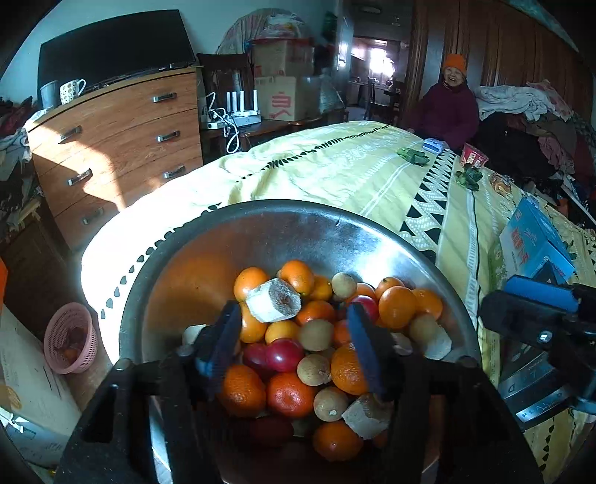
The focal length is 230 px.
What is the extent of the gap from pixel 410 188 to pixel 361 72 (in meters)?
5.278

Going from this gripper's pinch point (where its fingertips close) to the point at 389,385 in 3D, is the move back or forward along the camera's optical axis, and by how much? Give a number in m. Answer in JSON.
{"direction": "back", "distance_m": 0.073}

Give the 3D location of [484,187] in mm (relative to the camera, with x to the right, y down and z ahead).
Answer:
(728, -241, 653)

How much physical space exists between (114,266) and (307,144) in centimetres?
56.4

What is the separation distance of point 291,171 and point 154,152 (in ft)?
2.300

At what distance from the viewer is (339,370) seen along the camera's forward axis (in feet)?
0.433

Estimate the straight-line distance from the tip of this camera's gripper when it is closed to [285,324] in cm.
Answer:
5.7

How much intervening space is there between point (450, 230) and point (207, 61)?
1.510 m

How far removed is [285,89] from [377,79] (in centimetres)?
405.9

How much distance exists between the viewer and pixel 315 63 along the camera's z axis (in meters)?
1.373

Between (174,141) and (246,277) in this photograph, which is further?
(174,141)

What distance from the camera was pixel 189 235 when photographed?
17.4cm

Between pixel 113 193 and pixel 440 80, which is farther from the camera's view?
pixel 440 80

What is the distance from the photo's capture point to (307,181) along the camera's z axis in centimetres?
45.2

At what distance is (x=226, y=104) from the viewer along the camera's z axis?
1.184m

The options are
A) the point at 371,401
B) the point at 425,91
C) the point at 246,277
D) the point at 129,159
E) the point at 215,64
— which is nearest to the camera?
the point at 371,401

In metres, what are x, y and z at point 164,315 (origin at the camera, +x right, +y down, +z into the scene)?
(-0.093, 0.047, 0.136)

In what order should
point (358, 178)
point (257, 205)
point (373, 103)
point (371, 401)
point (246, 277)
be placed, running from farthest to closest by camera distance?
point (373, 103), point (358, 178), point (257, 205), point (246, 277), point (371, 401)

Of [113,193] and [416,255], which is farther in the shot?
[113,193]

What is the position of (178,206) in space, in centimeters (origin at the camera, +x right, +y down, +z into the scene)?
(-19.7, -7.0, 33.9)

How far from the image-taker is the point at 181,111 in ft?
2.534

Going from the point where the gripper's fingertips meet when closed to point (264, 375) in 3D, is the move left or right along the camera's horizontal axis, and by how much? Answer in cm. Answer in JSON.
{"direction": "left", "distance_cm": 2.4}

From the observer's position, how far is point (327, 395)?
0.426 ft

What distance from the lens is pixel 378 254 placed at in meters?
0.248

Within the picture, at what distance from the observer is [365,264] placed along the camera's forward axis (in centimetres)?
25.5

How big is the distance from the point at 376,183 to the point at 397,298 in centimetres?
36.4

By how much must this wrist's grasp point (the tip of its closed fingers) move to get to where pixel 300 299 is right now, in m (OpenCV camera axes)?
(0.002, 0.008, 0.061)
